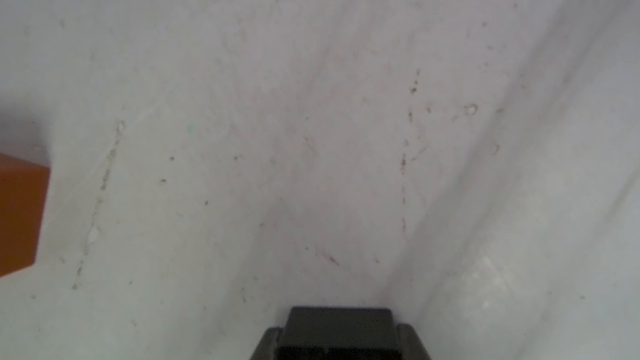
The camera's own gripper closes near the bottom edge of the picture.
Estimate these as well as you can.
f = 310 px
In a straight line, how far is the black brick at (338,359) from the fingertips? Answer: 0.017 meters
